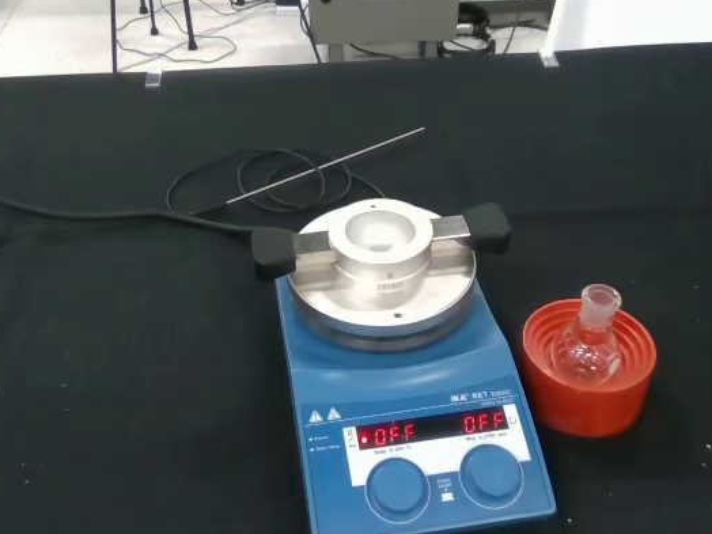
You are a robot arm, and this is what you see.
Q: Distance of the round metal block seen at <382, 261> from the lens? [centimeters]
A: Maybe 58.3 centimeters.
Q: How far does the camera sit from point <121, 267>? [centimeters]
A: Somewhere near 75.7 centimeters.
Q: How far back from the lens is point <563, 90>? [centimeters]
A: Its depth is about 100.4 centimeters.
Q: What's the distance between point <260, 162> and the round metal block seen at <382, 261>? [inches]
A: It's about 13.6 inches.
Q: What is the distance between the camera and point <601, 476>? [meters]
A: Maybe 0.589 meters.
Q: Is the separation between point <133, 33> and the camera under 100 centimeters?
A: no
